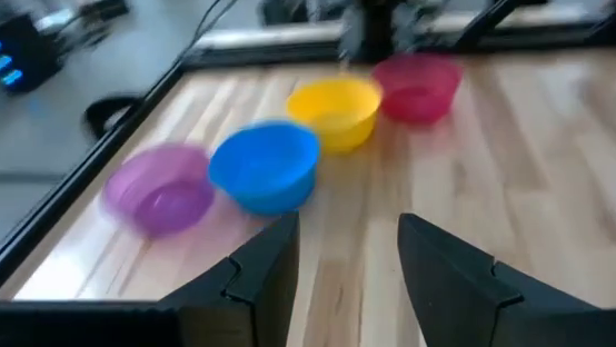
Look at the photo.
Question: Depth comparison between pixel (165,23) and the purple bowl at (162,189): which is farther? Format: JSON
Answer: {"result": "pixel (165,23)"}

Question: Given pixel (70,3) and pixel (609,248), return the one closer to the camera. Format: JSON
Answer: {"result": "pixel (609,248)"}

Question: I'm checking: pixel (204,222) further than 200 millimetres from the camera? Format: JSON
Answer: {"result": true}

Question: If I'm looking through this camera, how far away is pixel (259,264) in mm? Format: JSON
Answer: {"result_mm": 72}

Question: depth of pixel (420,283)
In mm, please. Format: JSON
Answer: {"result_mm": 89}

Question: Camera-to-pixel (523,1) range in mm? Format: JSON
Answer: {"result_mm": 510}

Question: Could you work out the distance between the purple bowl at (162,189) and pixel (420,283) in mm? Format: JSON
Answer: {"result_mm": 422}

Question: If you measured straight from pixel (523,1) to pixel (204,222) with a ruler, what would you get in mm? Format: JSON
Answer: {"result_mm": 539}

